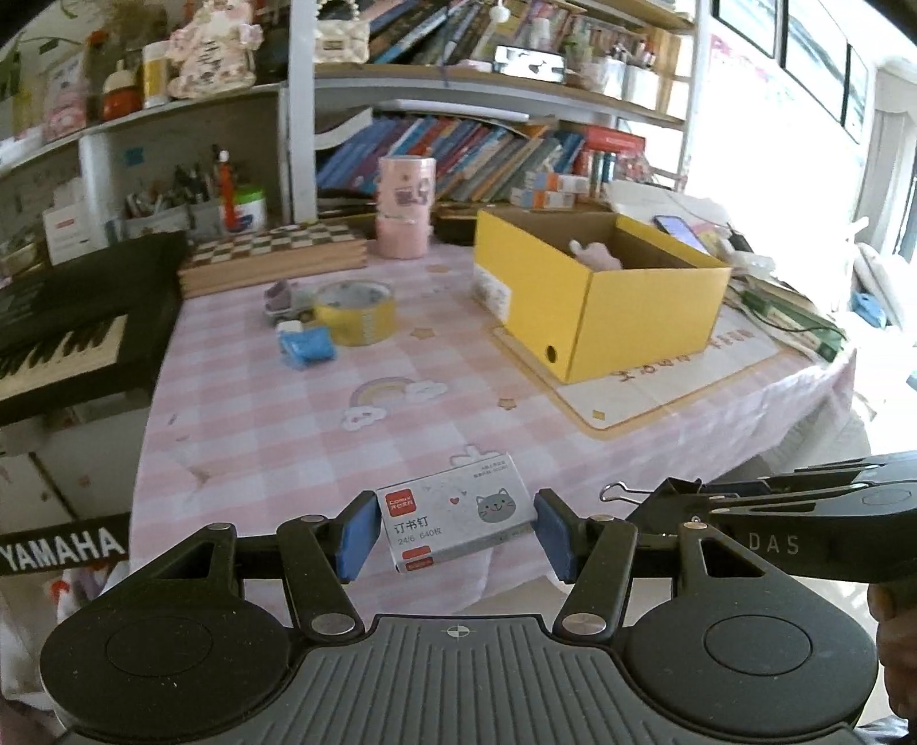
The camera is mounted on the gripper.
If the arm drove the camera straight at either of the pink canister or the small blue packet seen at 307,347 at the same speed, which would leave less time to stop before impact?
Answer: The small blue packet.
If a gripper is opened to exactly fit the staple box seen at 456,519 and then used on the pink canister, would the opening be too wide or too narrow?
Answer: Too narrow.
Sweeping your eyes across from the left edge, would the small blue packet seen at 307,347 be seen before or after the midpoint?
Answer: Before.
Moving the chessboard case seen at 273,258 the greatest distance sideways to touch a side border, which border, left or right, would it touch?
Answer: Right.
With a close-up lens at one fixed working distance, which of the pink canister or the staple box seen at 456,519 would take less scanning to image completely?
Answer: The staple box.
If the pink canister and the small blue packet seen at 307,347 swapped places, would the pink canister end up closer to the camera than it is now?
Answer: Yes.
